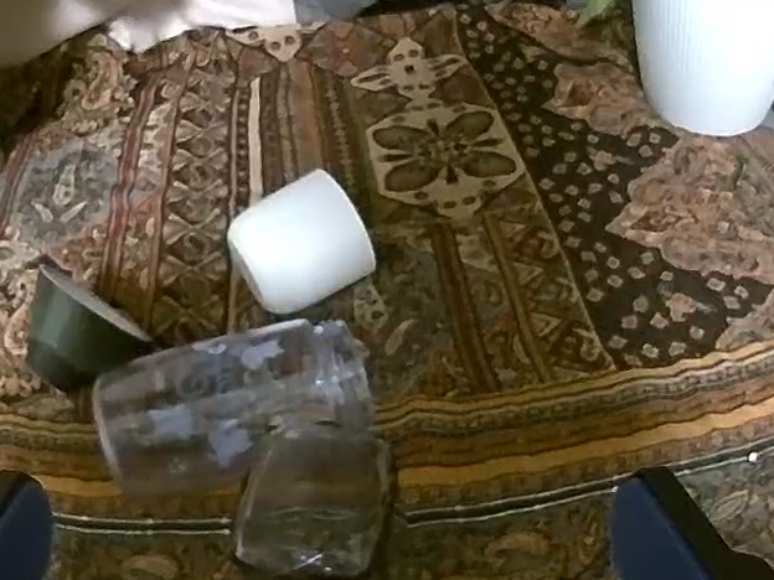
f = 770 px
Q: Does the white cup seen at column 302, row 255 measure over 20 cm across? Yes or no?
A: no
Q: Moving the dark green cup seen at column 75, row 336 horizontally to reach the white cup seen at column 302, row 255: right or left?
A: right
